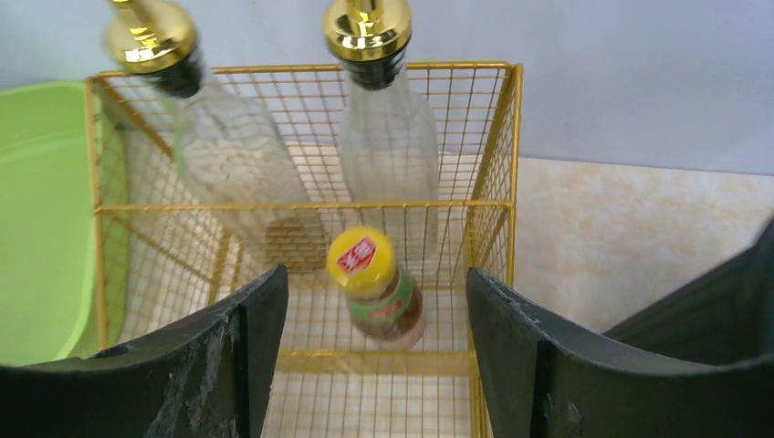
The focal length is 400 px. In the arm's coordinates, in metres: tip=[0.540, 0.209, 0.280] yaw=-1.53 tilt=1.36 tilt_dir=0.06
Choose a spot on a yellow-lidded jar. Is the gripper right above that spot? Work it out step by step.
Yellow-lidded jar: pixel (377, 285)
Where the gripper would land: (394, 338)
Offset right in the picture ≈ -0.004 m
Offset up in the picture ≈ 0.010 m
Picture right, in the arm's axes = (cos(yaw), sin(yaw)) = (cos(-1.53), sin(-1.53)) = (0.041, -0.999)
Picture up, in the arm's axes = (-sin(yaw), cos(yaw)) = (0.999, 0.041)
Move = offset right · picture right + offset up · picture up = -0.004 · (0.041, -0.999) + 0.010 · (0.999, 0.041) = (0.010, 0.004) m
Goal = tip + move = (0.540, 0.209) + (0.010, 0.004) = (0.550, 0.213) m
Length of the move = √(0.010² + 0.004²) = 0.011 m
Lined up (within 0.02 m)? 0.011 < 0.02, so yes
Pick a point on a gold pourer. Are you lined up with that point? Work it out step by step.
Gold pourer: pixel (366, 25)
Where the gripper would land: (394, 338)
Offset right in the picture ≈ -0.001 m
Offset up in the picture ≈ 0.085 m
Picture right, in the arm's axes = (cos(yaw), sin(yaw)) = (cos(-1.53), sin(-1.53)) = (0.041, -0.999)
Picture up, in the arm's axes = (-sin(yaw), cos(yaw)) = (0.999, 0.041)
Move = offset right · picture right + offset up · picture up = -0.001 · (0.041, -0.999) + 0.085 · (0.999, 0.041) = (0.085, 0.004) m
Goal = tip + move = (0.540, 0.209) + (0.085, 0.004) = (0.625, 0.213) m
Length of the move = √(0.085² + 0.004²) = 0.085 m
Lined up (within 0.02 m)? 0.085 ≥ 0.02, so no
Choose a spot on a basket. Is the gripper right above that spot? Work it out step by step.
Basket: pixel (353, 390)
Where the gripper would land: (394, 338)
Offset right in the picture ≈ -0.046 m
Offset up in the picture ≈ -0.018 m
Picture right, in the arm's axes = (cos(yaw), sin(yaw)) = (cos(-1.53), sin(-1.53)) = (0.041, -0.999)
Picture up, in the arm's axes = (-sin(yaw), cos(yaw)) = (0.999, 0.041)
Move = offset right · picture right + offset up · picture up = -0.046 · (0.041, -0.999) + (-0.018) · (0.999, 0.041) = (-0.020, 0.045) m
Goal = tip + move = (0.540, 0.209) + (-0.020, 0.045) = (0.520, 0.254) m
Length of the move = √((-0.020)² + 0.045²) = 0.049 m
Lined up (within 0.02 m)? 0.049 ≥ 0.02, so no
